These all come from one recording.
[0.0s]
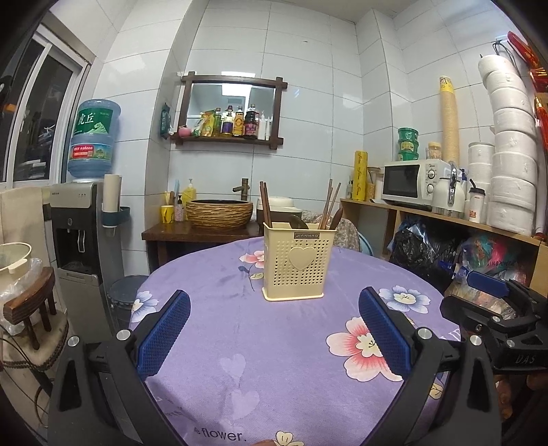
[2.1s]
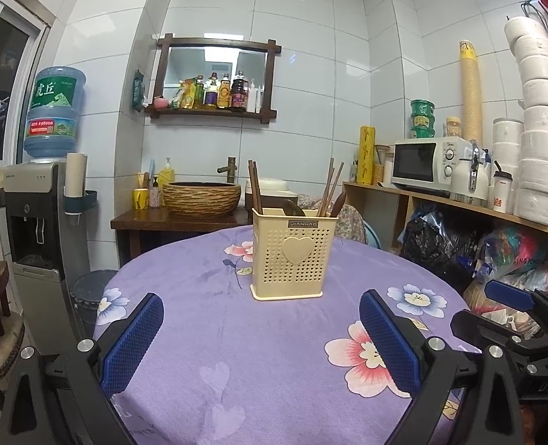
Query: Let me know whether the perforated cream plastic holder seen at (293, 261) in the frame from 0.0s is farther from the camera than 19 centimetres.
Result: Yes.
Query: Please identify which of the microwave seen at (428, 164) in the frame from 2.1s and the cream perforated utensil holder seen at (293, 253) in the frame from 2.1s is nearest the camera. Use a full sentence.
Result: Between the microwave seen at (428, 164) in the frame from 2.1s and the cream perforated utensil holder seen at (293, 253) in the frame from 2.1s, the one closer to the camera is the cream perforated utensil holder.
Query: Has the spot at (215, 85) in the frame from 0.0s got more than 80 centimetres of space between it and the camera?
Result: Yes.
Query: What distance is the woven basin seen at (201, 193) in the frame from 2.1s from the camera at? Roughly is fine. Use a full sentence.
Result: The woven basin seen at (201, 193) in the frame from 2.1s is at a depth of 99 centimetres.
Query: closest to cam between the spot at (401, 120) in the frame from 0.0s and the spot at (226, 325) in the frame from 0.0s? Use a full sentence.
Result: Of the two, the spot at (401, 120) in the frame from 0.0s and the spot at (226, 325) in the frame from 0.0s, the one nearest the camera is the spot at (226, 325) in the frame from 0.0s.
